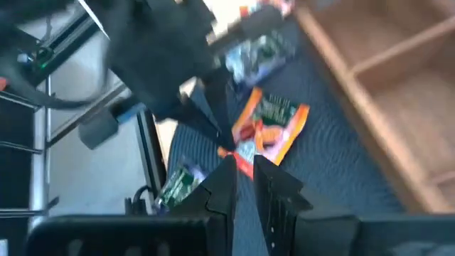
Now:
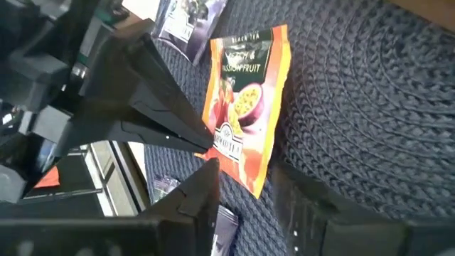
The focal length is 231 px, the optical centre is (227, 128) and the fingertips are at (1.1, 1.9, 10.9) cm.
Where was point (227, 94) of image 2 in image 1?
[258, 124]
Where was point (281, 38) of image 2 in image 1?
[304, 110]
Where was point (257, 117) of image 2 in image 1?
[274, 145]
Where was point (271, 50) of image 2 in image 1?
[295, 114]
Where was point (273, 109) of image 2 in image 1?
[285, 145]
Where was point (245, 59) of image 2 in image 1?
[276, 110]
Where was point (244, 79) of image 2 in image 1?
[273, 121]
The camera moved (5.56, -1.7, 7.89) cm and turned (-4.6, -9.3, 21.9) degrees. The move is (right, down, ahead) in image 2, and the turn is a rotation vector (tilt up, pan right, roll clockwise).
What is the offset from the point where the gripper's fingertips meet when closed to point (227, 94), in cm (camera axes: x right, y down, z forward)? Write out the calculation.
In image 1: (258, 124)
Lens distortion: small
With the camera's turn undone = (258, 124) rotated by (4.6, 9.3, -21.9) degrees = (289, 86)
Disparity in x = 289 - 227 = 62 px
Pixels from centre = 289 - 227 = 62 px
Depth = (focal length · move right - pixels from centre · move ahead) / disparity = (231 · 5.56 - 62 · 7.89) / 62 = (1284.36 - 489.18) / 62 = 795.18 / 62 = 12.8 cm
Right of the camera = (x - centre x) · depth / focal length = (227 - 227) · 12.8 / 231 = 0.0 cm
Down from the camera = (y - centre y) · depth / focal length = (94 - 128) · 12.8 / 231 = -1.9 cm
From the fingertips = (right, down, depth) - fingertips = (0.0, -1.9, 12.8) - (1.1, 1.9, 10.9) = (-1.1, -3.8, 1.9) cm
Between the fingers? no
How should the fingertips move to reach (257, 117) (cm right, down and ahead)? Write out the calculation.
In image 1: (274, 145)
Lens distortion: small
With the camera's turn undone = (274, 145) rotated by (4.6, 9.3, -21.9) degrees = (313, 100)
Disparity in x = 313 - 257 = 56 px
Pixels from centre = 313 - 227 = 86 px
Depth = (focal length · move right - pixels from centre · move ahead) / disparity = (231 · 5.56 - 86 · 7.89) / 56 = (1284.36 - 678.54) / 56 = 605.82 / 56 = 10.8 cm
Right of the camera = (x - centre x) · depth / focal length = (257 - 227) · 10.8 / 231 = 1.4 cm
Down from the camera = (y - centre y) · depth / focal length = (117 - 128) · 10.8 / 231 = -0.5 cm
From the fingertips = (right, down, depth) - fingertips = (1.4, -0.5, 10.8) - (1.1, 1.9, 10.9) = (0.3, -2.4, -0.1) cm
Between the fingers? no
